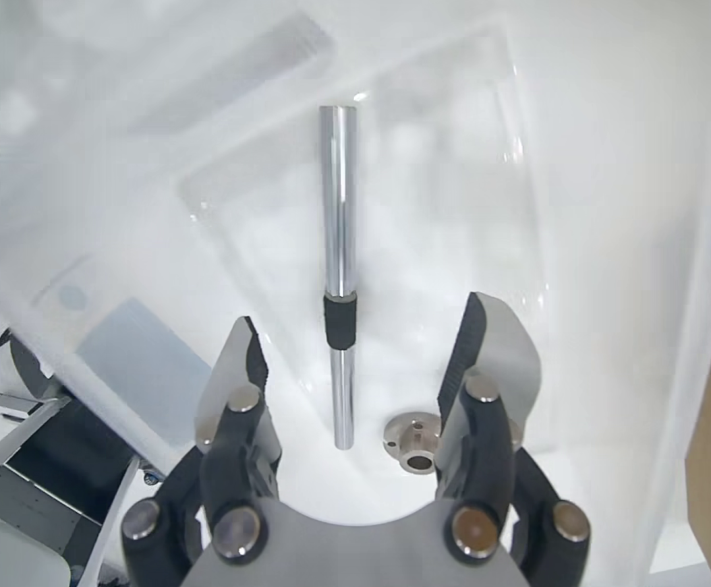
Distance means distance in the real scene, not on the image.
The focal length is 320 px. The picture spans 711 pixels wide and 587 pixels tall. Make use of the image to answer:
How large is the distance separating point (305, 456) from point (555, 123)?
0.313 m

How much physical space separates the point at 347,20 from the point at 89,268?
0.227 metres

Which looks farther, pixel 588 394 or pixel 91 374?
pixel 91 374

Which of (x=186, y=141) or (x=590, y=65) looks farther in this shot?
(x=186, y=141)

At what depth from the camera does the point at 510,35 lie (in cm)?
12.1

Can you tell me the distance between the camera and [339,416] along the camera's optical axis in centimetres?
24.8

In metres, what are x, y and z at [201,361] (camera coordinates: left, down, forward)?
(0.122, 0.055, 0.252)

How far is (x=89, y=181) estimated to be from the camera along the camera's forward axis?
0.614 ft

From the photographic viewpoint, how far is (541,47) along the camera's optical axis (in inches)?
4.75

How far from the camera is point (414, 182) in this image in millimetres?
159

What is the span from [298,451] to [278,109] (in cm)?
27.6

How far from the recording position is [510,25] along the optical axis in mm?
119

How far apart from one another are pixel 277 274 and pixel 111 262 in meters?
0.118

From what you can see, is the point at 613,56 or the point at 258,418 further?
the point at 613,56

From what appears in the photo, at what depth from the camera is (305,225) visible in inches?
7.16

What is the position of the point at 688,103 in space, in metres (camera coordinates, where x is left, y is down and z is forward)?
(-0.145, -0.083, 0.117)

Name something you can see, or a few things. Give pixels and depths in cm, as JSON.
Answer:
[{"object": "polished metal rod", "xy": [340, 216], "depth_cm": 17.4}, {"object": "round flanged bushing", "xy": [413, 448], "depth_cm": 23.6}]

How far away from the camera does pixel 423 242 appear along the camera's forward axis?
0.175 metres
